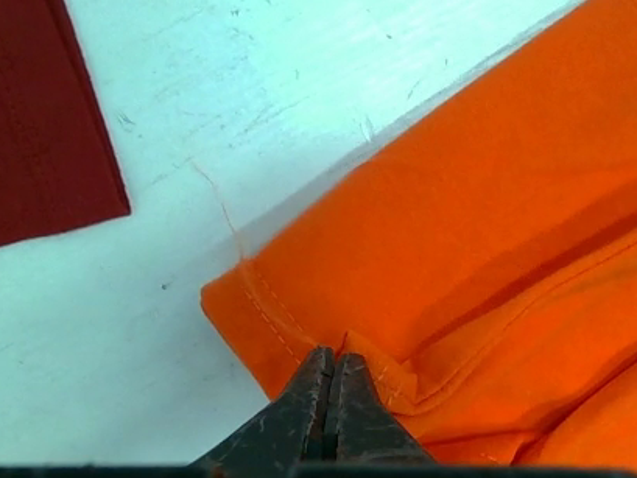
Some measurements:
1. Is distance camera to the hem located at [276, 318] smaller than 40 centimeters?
yes
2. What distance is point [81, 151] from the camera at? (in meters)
roughly 0.192 meters
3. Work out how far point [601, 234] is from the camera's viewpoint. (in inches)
roughly 7.2 inches
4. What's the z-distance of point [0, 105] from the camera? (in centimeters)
roughly 19.0 centimeters
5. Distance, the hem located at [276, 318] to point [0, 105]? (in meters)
roughly 0.103 meters
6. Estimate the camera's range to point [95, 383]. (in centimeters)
roughly 20.6 centimeters
